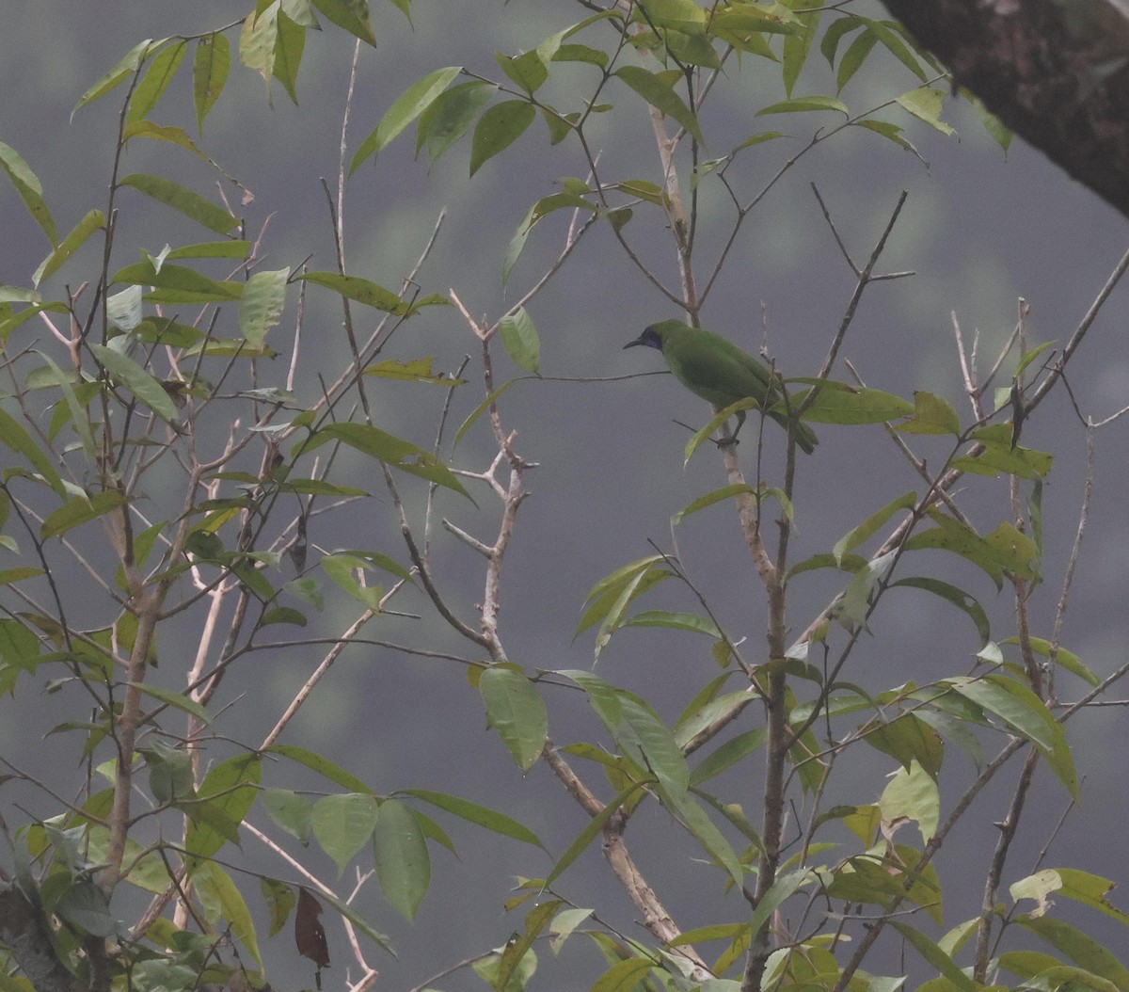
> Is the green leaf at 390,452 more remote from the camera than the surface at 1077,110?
yes
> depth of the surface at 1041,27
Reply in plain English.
The surface at 1041,27 lies at roughly 108.8 centimeters from the camera.
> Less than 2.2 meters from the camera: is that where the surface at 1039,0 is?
yes
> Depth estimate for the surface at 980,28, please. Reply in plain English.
The range from the camera to the surface at 980,28 is 109.6 centimeters.
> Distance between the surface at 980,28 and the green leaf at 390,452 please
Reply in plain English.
Going straight from the surface at 980,28 to the green leaf at 390,452 covers 58.3 centimeters.
